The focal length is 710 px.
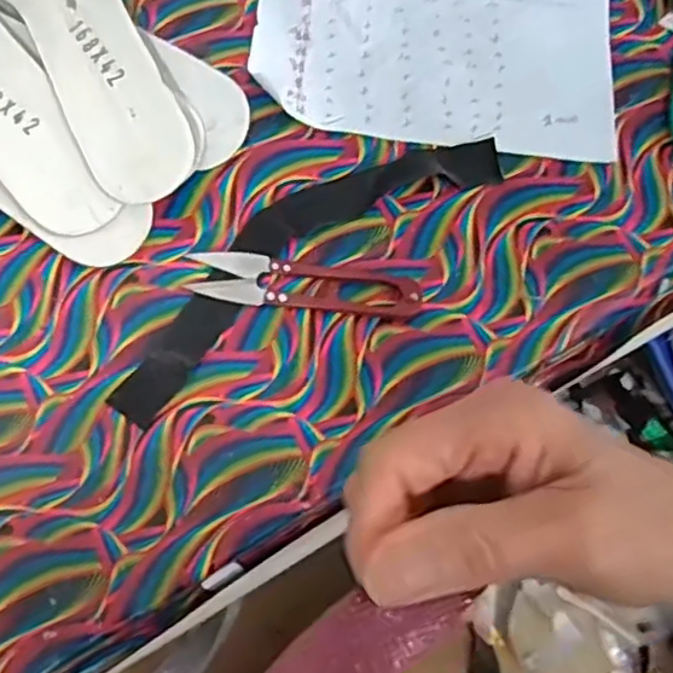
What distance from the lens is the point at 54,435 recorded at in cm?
32.9

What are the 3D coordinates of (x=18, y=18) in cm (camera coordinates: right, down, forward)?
(-16.7, -16.7, 35.3)

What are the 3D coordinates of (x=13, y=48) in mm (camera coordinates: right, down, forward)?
(-166, -147, 347)

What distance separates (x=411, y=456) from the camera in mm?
215

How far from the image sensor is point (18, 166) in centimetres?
33.8

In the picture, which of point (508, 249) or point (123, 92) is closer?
point (123, 92)

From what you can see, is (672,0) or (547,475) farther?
(672,0)

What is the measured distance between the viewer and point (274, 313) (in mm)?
354

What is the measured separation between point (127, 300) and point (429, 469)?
0.639ft

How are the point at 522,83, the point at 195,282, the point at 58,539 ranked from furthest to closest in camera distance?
the point at 522,83 → the point at 195,282 → the point at 58,539

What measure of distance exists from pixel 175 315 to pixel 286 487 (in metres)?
0.099

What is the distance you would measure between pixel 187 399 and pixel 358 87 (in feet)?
0.658

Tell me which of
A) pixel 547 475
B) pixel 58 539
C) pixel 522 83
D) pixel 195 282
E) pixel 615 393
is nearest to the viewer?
pixel 547 475

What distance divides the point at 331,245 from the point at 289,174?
46 millimetres

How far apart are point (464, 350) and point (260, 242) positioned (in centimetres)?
11.7

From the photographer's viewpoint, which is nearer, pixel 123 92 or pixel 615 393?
pixel 123 92

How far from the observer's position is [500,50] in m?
0.414

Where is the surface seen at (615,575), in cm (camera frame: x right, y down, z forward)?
(7.7, 6.6, 21.1)

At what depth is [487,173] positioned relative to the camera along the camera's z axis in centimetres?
38.8

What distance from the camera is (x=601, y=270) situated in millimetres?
382

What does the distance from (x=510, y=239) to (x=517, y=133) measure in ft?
0.222

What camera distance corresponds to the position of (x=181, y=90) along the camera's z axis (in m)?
0.366

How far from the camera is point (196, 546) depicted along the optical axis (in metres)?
0.322
